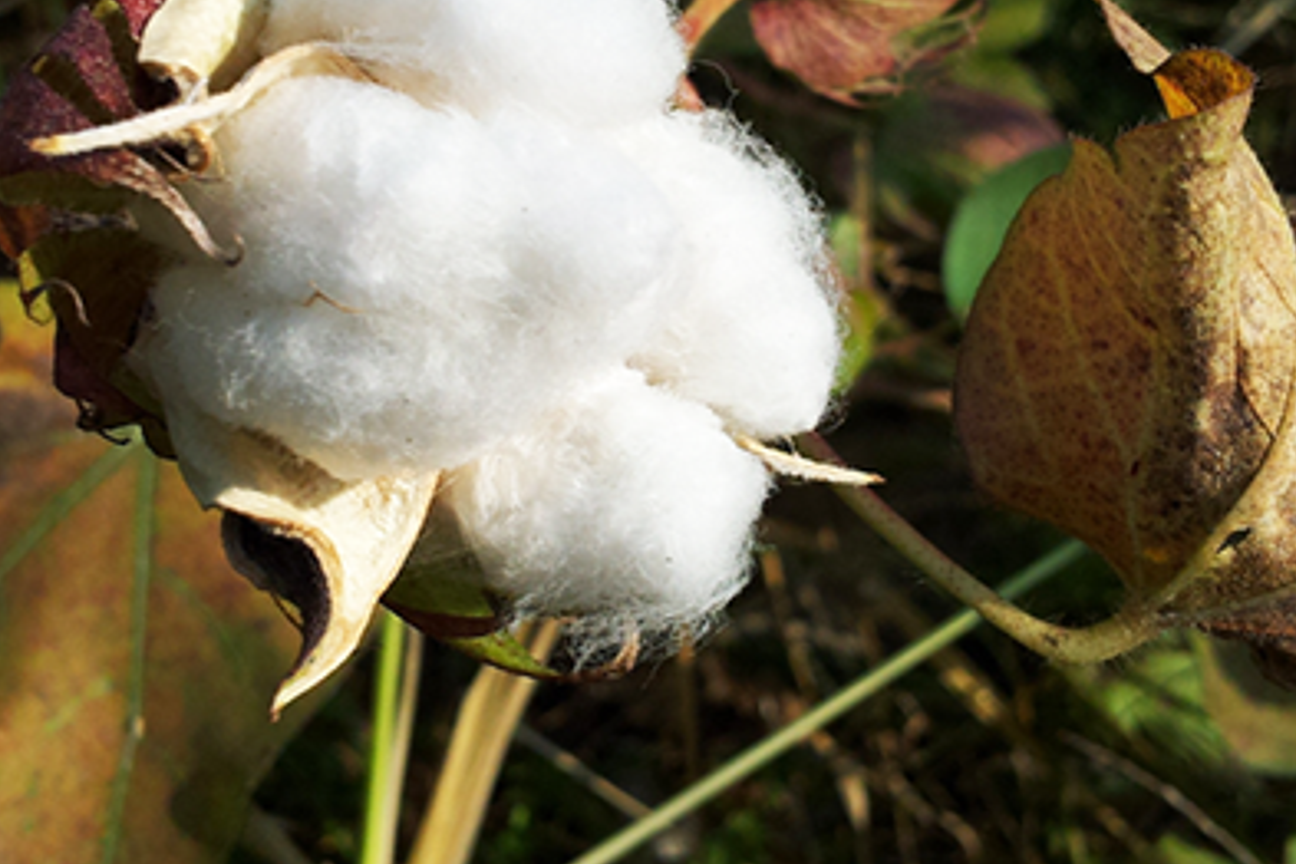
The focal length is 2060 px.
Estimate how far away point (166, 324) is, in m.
0.167
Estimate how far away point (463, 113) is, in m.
0.167
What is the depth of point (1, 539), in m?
0.262
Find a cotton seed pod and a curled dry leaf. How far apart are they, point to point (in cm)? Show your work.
Cotton seed pod: pixel (427, 262), depth ≈ 16.1 cm
Curled dry leaf: pixel (1287, 387), depth ≈ 19.0 cm
Difference in the image plane ≈ 7.7 cm
Depth difference = 19.0 − 16.1 = 2.9 cm
Distance = √(difference in the image plane² + depth difference²) = √(7.7² + 2.9²) = 8.2 cm
